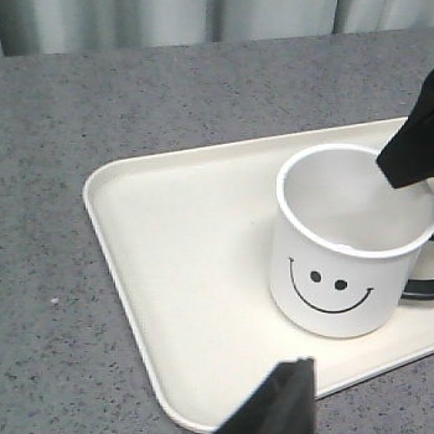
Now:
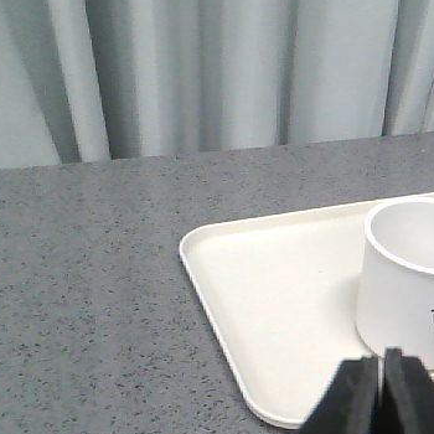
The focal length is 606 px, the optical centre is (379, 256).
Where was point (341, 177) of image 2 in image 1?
[282, 91]
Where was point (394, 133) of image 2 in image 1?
[347, 29]
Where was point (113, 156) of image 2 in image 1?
[5, 52]
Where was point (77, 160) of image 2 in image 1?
out of view
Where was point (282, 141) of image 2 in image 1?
[215, 36]
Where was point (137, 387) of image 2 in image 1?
[32, 379]
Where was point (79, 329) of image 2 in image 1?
out of view
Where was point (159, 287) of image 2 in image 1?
[60, 241]
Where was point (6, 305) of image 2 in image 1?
out of view
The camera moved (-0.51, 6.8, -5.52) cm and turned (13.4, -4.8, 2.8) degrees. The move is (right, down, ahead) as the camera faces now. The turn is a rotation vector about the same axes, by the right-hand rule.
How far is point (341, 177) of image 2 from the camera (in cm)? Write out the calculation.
Match in image 1: (282, 91)
Lens distortion: small
Without the rotation = (282, 91) rotated by (-13.4, 4.8, -2.8) degrees = (332, 241)
Parallax in y = 241 - 177 = 64 px
Pixels from centre = 241 - 256 = -15 px
Depth = (focal length × move down - pixels from centre × move ahead) / parallax = (606 × 6.8 - (-15) × (-5.52)) / 64 = (4120.8 - 82.8) / 64 = 4038 / 64 = 63.1 cm
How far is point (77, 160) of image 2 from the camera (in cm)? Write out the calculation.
Match in image 1: out of view, so can't triangulate
Depth ≈ 59.0 cm
